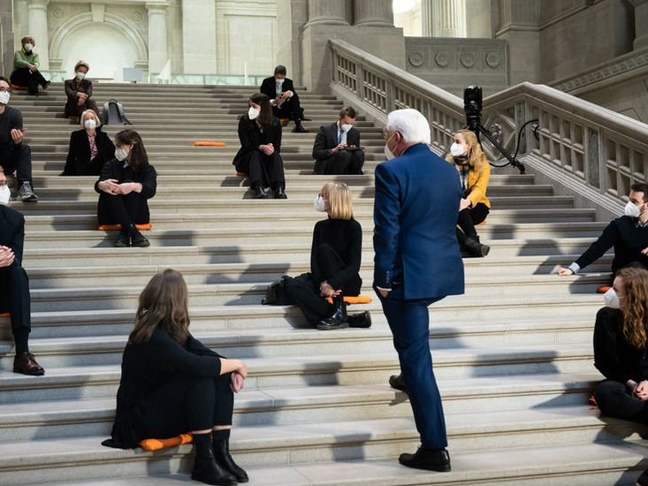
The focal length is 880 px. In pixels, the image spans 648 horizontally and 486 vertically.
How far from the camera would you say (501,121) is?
1137 centimetres

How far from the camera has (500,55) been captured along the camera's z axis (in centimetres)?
1759

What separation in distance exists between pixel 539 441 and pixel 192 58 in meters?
23.7

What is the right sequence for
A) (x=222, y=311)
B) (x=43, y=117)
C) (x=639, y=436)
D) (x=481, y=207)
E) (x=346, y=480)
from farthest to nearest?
(x=43, y=117)
(x=481, y=207)
(x=222, y=311)
(x=639, y=436)
(x=346, y=480)

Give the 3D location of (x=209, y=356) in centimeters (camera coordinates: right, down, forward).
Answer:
(-61, 61, 472)

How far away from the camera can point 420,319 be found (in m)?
4.64

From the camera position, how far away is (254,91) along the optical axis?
48.8 ft

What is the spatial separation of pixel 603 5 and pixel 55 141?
32.3 ft

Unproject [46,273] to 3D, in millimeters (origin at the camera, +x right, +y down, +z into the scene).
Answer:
(-2230, 245, 6974)

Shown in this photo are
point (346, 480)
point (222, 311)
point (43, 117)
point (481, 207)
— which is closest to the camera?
point (346, 480)

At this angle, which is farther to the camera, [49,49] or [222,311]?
[49,49]

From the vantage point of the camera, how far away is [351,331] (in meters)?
6.43

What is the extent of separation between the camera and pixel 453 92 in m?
17.1

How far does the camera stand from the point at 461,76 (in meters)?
17.5

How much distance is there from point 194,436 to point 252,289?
99.2 inches

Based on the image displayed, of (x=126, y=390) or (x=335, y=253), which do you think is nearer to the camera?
(x=126, y=390)

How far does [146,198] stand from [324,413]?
11.0ft

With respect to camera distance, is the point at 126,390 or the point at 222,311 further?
the point at 222,311

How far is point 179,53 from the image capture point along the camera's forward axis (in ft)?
91.5

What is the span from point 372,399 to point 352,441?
487 millimetres

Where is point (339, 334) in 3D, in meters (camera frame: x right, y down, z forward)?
(0.11, 0.66, 6.36)

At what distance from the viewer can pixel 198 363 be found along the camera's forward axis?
461 cm

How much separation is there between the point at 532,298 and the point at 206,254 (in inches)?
111
